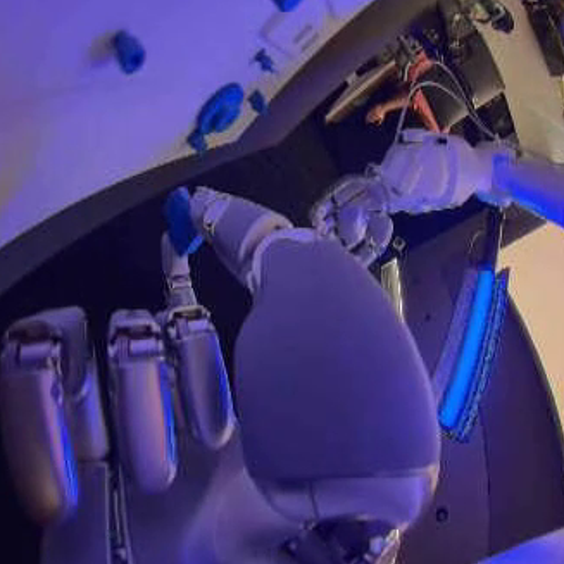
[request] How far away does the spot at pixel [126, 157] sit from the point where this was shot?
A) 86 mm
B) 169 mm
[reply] B
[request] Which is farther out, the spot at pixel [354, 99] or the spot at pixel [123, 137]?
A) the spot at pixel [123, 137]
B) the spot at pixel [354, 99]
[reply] B
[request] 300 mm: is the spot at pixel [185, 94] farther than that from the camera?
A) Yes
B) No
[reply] B
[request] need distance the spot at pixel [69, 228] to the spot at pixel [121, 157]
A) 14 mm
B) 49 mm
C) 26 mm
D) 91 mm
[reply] D
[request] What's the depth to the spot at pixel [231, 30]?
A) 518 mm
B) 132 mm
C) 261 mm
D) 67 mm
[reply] B
